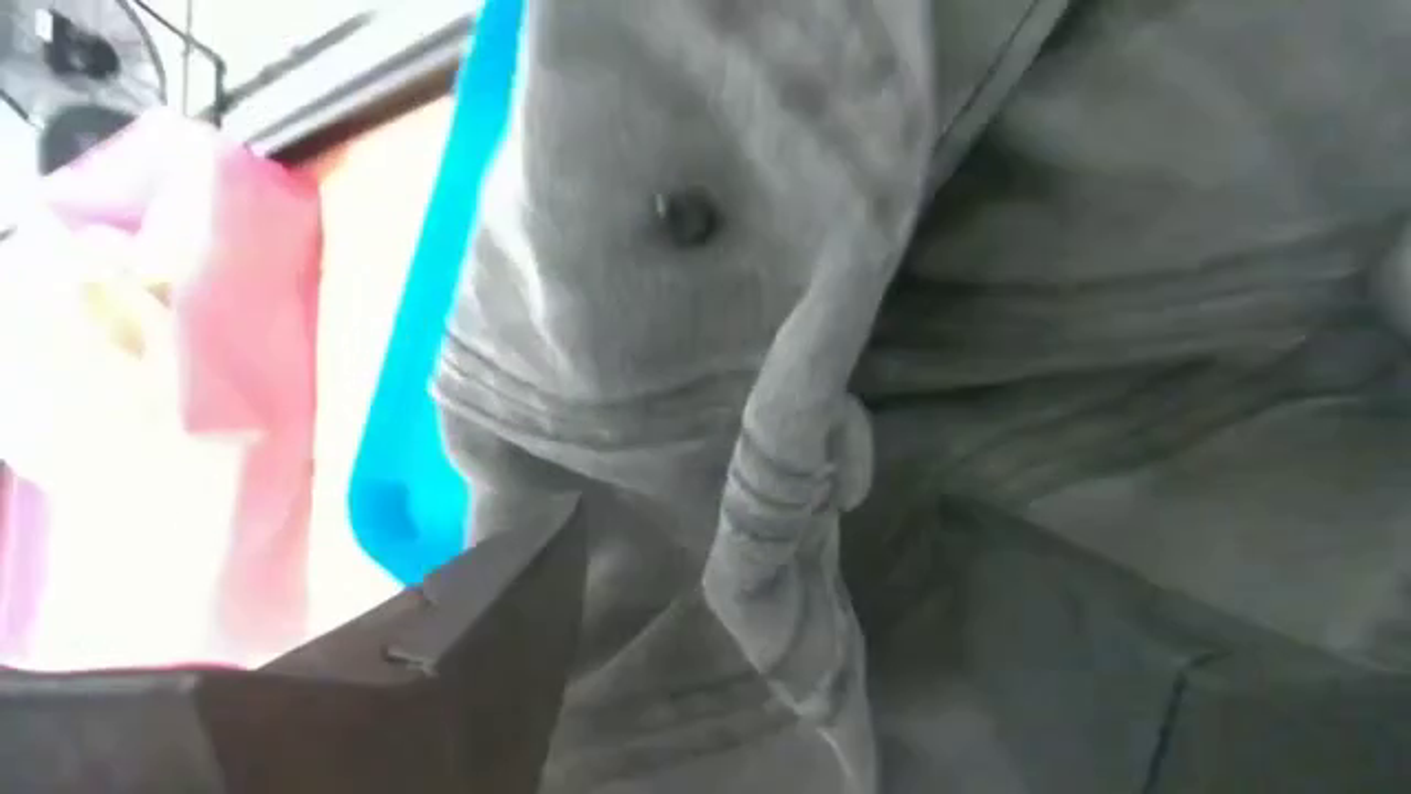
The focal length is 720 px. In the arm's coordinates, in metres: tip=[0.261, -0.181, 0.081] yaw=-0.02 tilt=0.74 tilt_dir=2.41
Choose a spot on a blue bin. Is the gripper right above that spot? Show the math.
Blue bin: at (408, 497)
Going straight down, the gripper lands at: (768, 522)
Gap right in the image: about -0.149 m
Gap up in the image: about -0.001 m
Image right, in the arm's axes = (cos(yaw), sin(yaw)) = (cos(-0.02), sin(-0.02)) = (1.000, -0.020)
Image up, in the arm's axes = (-sin(yaw), cos(yaw)) = (0.020, 1.000)
Move = gap right * image right + gap up * image up = -0.149 * (1.000, -0.020) + (-0.001) * (0.020, 1.000) = (-0.149, 0.002) m
Target = tip + move = (0.261, -0.181) + (-0.149, 0.002) = (0.112, -0.179) m
Distance to move = sqrt((-0.149)^2 + 0.002^2) = 0.149 m
Lined up (within 0.02 m)? 0.149 >= 0.02, so no
